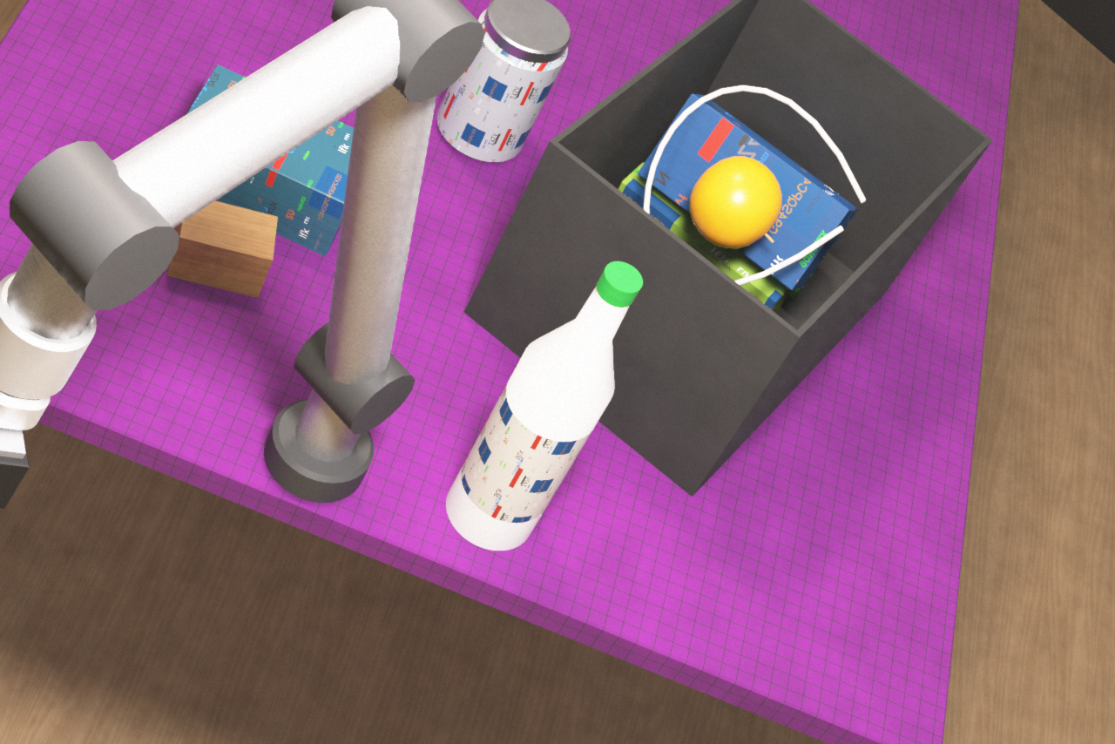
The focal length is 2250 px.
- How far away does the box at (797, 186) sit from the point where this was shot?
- ~197 cm
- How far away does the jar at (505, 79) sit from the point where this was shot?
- ~205 cm
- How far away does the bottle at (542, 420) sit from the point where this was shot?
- ~172 cm
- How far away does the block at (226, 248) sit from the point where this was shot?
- ~188 cm
